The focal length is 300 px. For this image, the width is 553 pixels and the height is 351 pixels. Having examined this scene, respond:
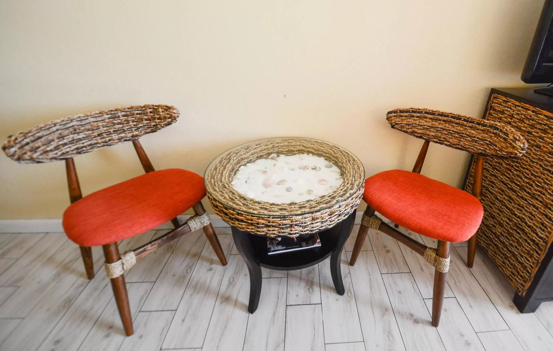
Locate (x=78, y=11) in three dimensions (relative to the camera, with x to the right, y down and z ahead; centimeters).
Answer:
(-90, -74, 134)

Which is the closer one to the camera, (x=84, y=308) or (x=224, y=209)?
(x=224, y=209)

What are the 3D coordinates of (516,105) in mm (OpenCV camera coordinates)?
(1032, -300, 1271)

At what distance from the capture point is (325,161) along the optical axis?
1378 millimetres

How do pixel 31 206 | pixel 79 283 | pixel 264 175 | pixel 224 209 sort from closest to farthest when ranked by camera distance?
1. pixel 224 209
2. pixel 264 175
3. pixel 79 283
4. pixel 31 206

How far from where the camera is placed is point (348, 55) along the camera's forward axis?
55.5 inches

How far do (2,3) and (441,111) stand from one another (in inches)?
80.1

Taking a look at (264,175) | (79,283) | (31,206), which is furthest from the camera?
(31,206)

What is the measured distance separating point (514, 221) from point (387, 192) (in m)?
0.60

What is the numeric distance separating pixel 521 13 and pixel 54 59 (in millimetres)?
2173

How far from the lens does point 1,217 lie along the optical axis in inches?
73.7

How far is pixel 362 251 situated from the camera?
1.67 m

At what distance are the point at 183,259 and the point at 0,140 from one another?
3.85ft

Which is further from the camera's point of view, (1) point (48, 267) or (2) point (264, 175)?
(1) point (48, 267)

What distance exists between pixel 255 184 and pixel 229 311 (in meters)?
0.62

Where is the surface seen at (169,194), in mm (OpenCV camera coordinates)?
(-465, 82, 1286)

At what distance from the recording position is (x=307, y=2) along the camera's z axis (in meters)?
1.32

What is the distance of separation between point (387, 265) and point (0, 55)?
220cm

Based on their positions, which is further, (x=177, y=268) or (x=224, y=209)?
(x=177, y=268)

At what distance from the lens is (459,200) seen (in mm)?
1228

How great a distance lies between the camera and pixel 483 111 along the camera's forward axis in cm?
153

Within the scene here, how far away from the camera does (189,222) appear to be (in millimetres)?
1375

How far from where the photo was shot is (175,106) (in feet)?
5.01
